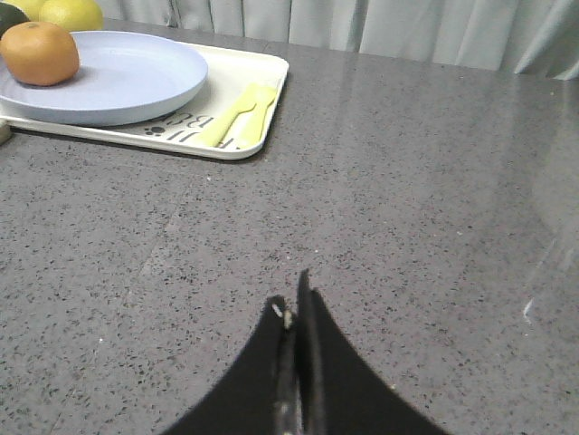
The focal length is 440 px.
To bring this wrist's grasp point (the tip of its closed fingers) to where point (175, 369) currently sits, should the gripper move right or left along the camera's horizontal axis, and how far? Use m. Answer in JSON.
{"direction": "left", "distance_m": 0.063}

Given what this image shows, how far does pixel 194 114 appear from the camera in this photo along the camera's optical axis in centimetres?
47.6

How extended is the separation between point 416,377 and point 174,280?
0.520 feet

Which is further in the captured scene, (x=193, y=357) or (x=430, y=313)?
(x=430, y=313)

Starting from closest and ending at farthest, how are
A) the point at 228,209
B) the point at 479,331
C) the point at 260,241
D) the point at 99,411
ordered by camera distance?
the point at 99,411 → the point at 479,331 → the point at 260,241 → the point at 228,209

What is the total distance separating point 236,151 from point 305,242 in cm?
11.7

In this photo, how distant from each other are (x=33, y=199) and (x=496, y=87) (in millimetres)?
593

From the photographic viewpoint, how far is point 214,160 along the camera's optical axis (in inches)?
16.12

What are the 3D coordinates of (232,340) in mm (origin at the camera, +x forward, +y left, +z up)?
(259, 32, -77)

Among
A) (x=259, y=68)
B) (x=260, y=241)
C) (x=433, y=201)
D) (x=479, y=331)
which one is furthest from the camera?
(x=259, y=68)

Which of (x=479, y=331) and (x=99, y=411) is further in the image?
(x=479, y=331)

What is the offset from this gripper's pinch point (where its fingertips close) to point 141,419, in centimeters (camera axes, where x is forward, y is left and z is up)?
(10.3, 7.4, -7.1)

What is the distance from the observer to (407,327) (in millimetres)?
279

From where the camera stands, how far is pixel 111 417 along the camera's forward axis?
0.717 ft

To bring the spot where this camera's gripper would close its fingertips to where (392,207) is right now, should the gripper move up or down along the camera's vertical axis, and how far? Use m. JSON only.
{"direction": "up", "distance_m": 0.031}

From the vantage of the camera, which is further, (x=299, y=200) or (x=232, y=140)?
(x=232, y=140)

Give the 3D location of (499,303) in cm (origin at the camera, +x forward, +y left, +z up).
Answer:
(30.2, -14.4, -6.5)

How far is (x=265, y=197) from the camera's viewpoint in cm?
37.3

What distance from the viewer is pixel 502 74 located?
68.0 cm

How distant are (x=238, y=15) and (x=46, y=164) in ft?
1.411

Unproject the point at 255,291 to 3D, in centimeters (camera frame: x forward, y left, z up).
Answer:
(29.0, 2.0, -5.5)

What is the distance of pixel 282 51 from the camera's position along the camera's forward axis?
0.674 meters

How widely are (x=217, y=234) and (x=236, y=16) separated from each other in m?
0.487

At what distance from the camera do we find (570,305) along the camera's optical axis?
0.307 meters

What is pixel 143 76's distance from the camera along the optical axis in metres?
0.546

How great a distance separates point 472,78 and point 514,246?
0.385m

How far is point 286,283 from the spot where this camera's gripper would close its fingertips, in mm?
183
